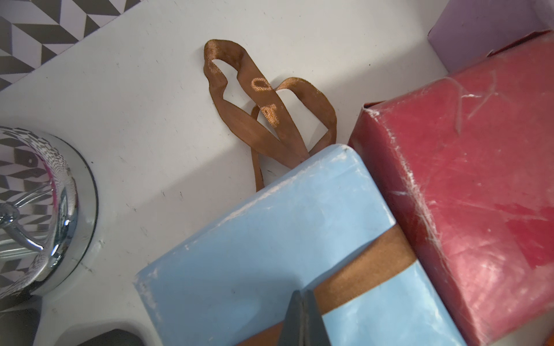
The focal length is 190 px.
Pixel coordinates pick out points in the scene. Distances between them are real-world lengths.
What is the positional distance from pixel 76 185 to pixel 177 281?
16.8 cm

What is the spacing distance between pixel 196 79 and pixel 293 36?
0.368ft

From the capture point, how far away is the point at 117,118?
200 millimetres

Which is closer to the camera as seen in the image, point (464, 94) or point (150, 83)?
point (464, 94)

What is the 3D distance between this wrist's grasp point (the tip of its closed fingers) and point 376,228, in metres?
0.052

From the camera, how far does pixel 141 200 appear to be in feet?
0.619

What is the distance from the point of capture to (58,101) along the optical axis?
0.666 feet

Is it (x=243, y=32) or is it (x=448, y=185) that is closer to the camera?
(x=448, y=185)

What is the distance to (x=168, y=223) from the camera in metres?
0.186

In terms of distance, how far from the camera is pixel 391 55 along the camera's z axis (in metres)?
0.204

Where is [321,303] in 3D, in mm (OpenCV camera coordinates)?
(15, 53, 90)

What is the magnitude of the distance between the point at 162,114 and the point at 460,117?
0.245 metres

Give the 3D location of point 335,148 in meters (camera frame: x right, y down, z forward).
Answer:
(0.026, -0.016, 0.104)

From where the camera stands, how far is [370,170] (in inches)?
4.89

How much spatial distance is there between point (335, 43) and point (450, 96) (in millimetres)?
141

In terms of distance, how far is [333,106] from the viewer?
0.649ft

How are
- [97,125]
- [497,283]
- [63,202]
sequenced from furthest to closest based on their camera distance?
[97,125] → [63,202] → [497,283]

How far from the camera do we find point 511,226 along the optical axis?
97mm

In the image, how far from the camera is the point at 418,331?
9.1cm

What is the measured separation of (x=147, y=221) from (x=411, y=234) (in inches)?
8.60

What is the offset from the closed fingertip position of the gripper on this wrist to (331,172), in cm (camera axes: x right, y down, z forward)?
(2.2, -5.4, 0.3)

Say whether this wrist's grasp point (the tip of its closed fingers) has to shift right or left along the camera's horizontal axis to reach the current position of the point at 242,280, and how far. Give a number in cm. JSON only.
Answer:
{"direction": "left", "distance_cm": 2.2}

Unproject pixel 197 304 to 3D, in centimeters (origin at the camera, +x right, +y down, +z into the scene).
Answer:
(-4.3, 5.5, 9.2)

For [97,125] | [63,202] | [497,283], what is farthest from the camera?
[97,125]

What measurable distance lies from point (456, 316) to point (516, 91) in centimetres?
12.0

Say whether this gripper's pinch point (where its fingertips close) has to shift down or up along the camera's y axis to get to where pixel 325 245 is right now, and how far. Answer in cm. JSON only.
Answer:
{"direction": "up", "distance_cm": 2.1}

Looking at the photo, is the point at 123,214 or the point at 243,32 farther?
the point at 243,32
